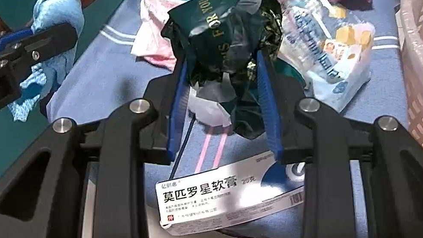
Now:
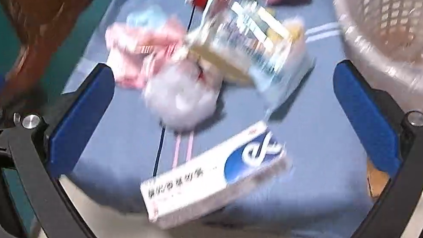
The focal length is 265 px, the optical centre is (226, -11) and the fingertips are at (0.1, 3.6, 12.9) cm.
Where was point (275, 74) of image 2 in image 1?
[340, 82]
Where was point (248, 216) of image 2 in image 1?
[269, 233]
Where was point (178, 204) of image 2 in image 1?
[199, 214]
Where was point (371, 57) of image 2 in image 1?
out of view
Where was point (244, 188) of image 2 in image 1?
[279, 206]
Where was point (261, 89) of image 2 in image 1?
[319, 95]
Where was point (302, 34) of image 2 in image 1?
[371, 42]
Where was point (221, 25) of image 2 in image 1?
[285, 16]
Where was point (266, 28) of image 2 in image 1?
[336, 28]
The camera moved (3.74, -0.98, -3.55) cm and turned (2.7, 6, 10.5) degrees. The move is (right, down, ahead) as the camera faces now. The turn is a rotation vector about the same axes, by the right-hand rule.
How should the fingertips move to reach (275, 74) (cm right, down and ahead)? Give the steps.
In image 1: (340, 82)
Lens distortion: too large to triangulate
Depth ~ 22.5 cm
Right of the camera ~ 4.4 cm
Down from the camera ~ 7.6 cm
Offset = (right, down, depth) - fingertips = (4.4, 7.6, 22.5) - (0.1, 3.6, 12.9) = (4.3, 4.0, 9.6) cm
Is that point where the fingertips would close? no
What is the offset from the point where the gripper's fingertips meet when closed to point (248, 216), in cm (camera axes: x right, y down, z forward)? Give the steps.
In image 1: (269, 233)
Lens distortion: too large to triangulate
Depth ~ 17.0 cm
Right of the camera ~ 2.0 cm
Down from the camera ~ 20.2 cm
Offset = (right, down, depth) - fingertips = (2.0, 20.2, 17.0) - (0.1, 3.6, 12.9) = (1.9, 16.6, 4.1) cm
Is that point where the fingertips would close? no
